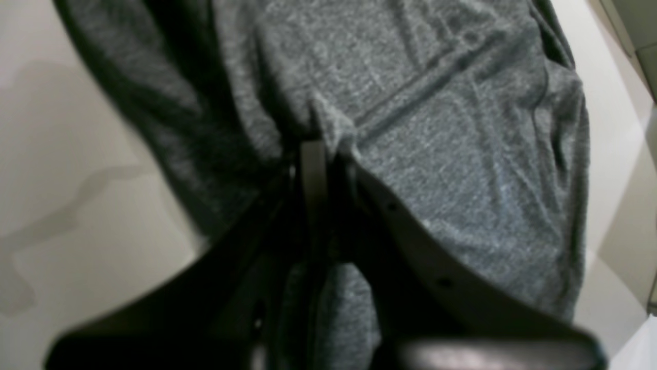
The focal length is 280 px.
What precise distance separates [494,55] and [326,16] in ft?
0.503

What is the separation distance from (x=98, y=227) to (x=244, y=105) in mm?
87

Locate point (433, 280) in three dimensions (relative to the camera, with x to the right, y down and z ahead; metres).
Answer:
(0.021, 0.019, 0.056)

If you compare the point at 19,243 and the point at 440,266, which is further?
the point at 19,243

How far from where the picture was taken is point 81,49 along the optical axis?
0.131 meters

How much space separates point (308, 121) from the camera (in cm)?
12.0

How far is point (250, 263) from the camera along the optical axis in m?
0.062

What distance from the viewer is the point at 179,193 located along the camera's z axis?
0.455 ft

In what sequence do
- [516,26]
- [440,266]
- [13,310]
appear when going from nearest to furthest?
[440,266] → [13,310] → [516,26]

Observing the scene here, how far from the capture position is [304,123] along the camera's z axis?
120 millimetres

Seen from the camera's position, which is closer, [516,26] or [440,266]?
[440,266]

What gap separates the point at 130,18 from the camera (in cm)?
13.1

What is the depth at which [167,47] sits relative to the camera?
0.439 feet

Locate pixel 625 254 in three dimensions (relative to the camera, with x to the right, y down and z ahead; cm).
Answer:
(34.4, 8.0, 32.1)

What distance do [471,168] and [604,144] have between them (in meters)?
0.239

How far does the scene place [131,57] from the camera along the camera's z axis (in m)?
0.130

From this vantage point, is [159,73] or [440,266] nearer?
[440,266]

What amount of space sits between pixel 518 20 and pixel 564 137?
0.122 m

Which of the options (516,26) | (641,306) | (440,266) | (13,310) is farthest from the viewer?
(641,306)

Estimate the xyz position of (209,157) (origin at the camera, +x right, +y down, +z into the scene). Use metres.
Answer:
(-0.059, -0.014, 0.137)

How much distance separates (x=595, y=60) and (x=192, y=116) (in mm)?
474

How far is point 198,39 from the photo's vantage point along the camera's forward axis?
13.3cm
